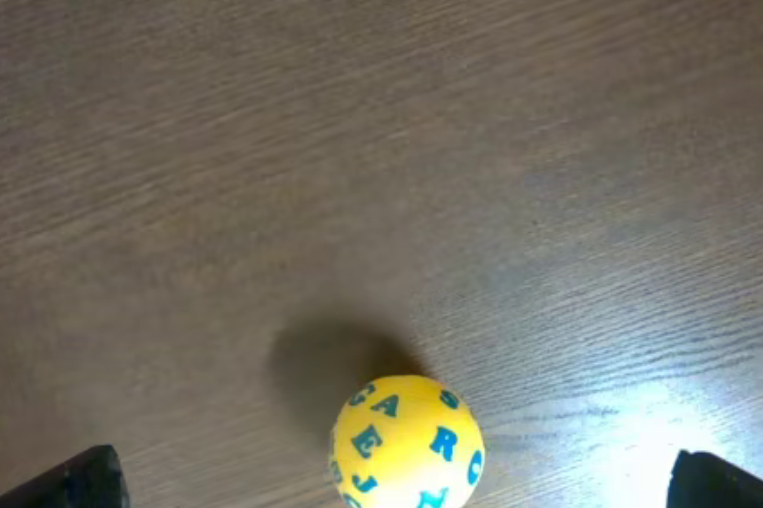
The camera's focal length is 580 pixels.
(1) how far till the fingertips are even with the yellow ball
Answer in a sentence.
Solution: The fingertips would draw even with the yellow ball after a forward move of 10.5 centimetres.
